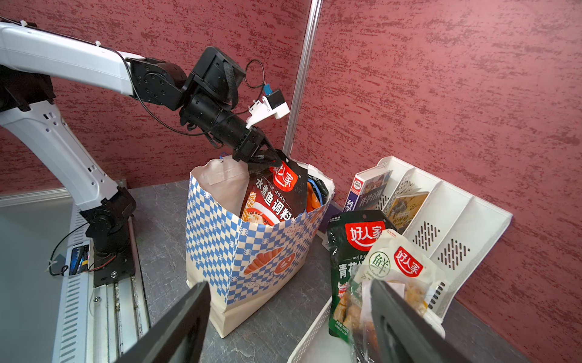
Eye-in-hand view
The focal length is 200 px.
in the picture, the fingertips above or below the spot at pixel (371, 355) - Above.
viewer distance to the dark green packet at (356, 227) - 452 mm.
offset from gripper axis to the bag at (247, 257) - 64 mm left, 156 mm down.
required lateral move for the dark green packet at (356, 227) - Right.
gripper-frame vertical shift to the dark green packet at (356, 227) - 207 mm down.
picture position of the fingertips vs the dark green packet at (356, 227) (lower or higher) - Lower.
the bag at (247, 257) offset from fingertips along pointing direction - 167 mm.
